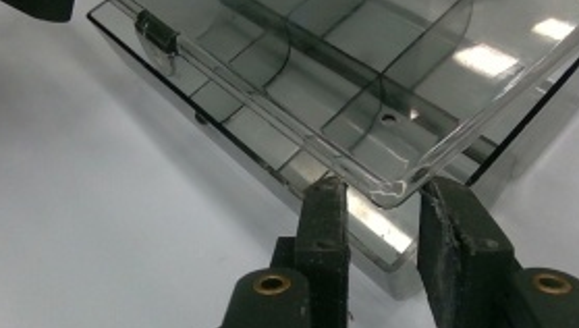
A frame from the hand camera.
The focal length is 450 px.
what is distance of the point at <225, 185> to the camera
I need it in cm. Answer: approx. 20.0 centimeters
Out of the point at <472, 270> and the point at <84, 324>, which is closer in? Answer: the point at <472, 270>
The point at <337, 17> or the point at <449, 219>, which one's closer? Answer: the point at <449, 219>
